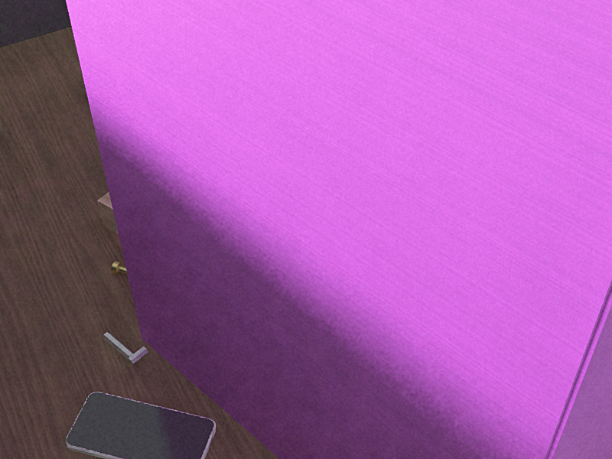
**camera to the phone located at (138, 431) distance pls
Options: 899 mm | 517 mm | 298 mm**
899 mm

**Which is closer to where the photo was taken from, pixel (557, 446) or pixel (62, 315)?
Options: pixel (557, 446) | pixel (62, 315)**
pixel (557, 446)

**Would the hex key located at (125, 349) be more than 400 mm from the camera in this shot?
Options: No | Yes**
Yes

**Does the gap between the lens and pixel (219, 14) exceed 1000 mm?
Options: Yes | No**
No

**Quick one: pixel (146, 417) nearer the lens than pixel (306, 190)?
Options: Yes | No**
No

**Looking at this photo, what's the depth of pixel (336, 144)?
Options: 1784 mm | 1192 mm | 797 mm | 532 mm**
532 mm

**What distance separates pixel (116, 374) from the camera?
Options: 1833 mm | 958 mm**
958 mm

